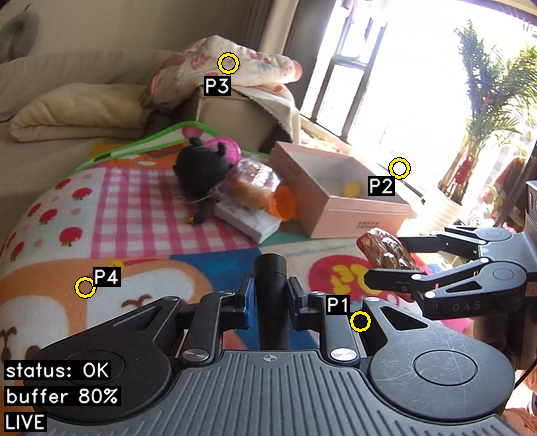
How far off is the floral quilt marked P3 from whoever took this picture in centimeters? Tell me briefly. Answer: I'd say 51.7 cm.
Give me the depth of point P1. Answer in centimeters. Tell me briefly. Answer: About 8.7 cm from the camera.
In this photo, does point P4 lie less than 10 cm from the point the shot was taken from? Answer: no
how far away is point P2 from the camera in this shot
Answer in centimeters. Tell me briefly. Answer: The depth is 225.2 cm.
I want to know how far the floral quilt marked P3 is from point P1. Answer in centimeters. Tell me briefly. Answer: I'd say 61.6 cm.
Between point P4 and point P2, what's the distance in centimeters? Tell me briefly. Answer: Best guess: 261.8 cm.
